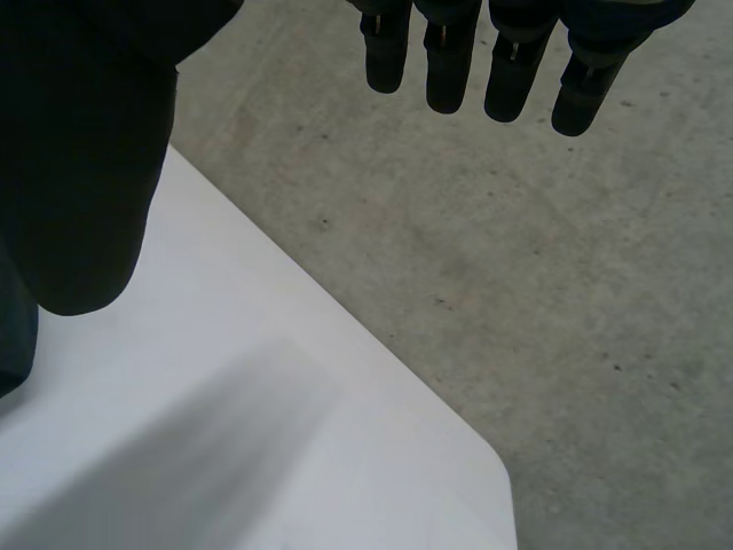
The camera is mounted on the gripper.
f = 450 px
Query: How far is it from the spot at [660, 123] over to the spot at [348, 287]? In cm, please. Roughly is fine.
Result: Around 45 centimetres.
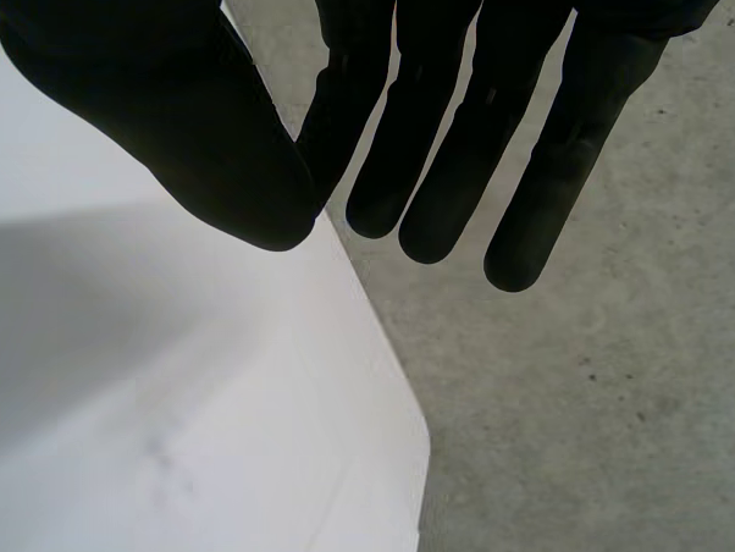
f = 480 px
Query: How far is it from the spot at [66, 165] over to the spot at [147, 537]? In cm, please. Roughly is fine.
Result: Around 18 centimetres.
